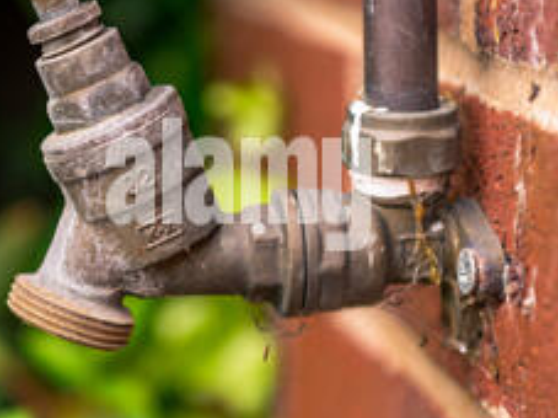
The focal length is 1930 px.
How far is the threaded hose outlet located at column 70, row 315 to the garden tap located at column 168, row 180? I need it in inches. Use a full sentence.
In the real scene, the threaded hose outlet located at column 70, row 315 and the garden tap located at column 168, row 180 are separated by 1.3 in, point to point.

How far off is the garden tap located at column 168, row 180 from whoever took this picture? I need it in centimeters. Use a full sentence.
Along the camera's viewing axis, the garden tap located at column 168, row 180 is 37.3 cm out.

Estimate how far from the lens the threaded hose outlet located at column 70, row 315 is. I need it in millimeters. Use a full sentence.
Looking through the camera, the threaded hose outlet located at column 70, row 315 is about 375 mm away.

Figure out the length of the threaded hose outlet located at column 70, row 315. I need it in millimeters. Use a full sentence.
The overall length of the threaded hose outlet located at column 70, row 315 works out to 25 mm.

